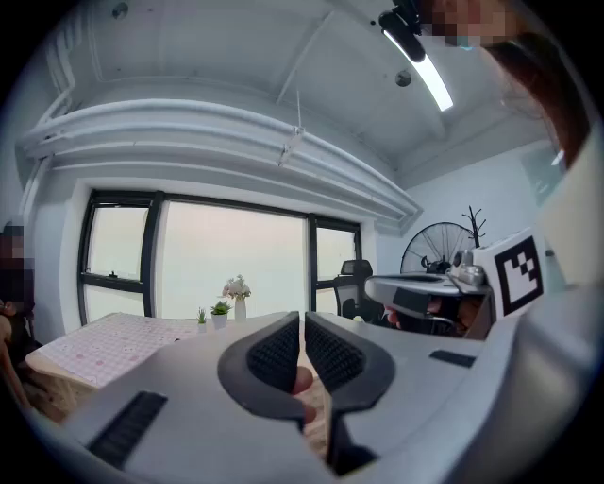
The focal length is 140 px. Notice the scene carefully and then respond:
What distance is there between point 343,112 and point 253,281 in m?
2.62

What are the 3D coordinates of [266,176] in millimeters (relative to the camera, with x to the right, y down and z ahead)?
(-337, -630, 1297)

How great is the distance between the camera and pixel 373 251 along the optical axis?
2001mm

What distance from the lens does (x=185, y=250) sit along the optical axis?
45.56 inches

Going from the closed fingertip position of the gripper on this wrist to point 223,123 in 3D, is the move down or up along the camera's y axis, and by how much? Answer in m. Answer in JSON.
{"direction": "up", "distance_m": 0.806}

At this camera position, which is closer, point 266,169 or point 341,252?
point 266,169

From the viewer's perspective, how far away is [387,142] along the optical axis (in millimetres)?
2132

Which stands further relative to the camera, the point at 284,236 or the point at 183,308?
the point at 284,236

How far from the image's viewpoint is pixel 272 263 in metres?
1.56

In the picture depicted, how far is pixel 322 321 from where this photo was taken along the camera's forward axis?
0.10 meters

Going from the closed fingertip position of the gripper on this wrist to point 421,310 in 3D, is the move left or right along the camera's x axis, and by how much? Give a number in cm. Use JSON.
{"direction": "right", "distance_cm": 10.1}

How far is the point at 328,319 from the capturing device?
0.10m

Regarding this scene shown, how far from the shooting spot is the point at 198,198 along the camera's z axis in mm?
1223

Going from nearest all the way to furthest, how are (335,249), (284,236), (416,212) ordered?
(284,236), (335,249), (416,212)

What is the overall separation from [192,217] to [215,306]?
971mm

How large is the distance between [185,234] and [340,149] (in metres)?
1.63

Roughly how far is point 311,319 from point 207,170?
1.42 meters

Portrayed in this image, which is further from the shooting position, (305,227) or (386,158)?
(386,158)

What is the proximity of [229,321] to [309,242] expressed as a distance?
1198mm

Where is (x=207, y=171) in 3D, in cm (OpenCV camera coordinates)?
(-81.5, -60.2, 103.4)

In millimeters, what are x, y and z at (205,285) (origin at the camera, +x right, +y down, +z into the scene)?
(-929, 436, 1197)

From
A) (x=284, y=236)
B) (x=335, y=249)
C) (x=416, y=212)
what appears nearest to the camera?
(x=284, y=236)

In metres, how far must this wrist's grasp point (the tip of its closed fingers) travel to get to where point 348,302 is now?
1.51

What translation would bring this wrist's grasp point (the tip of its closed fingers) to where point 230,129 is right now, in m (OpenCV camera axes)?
(-0.511, -0.854, 0.692)

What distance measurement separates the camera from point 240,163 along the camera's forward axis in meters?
1.15

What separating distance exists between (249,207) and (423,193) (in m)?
2.98

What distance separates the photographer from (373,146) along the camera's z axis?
230.5 centimetres
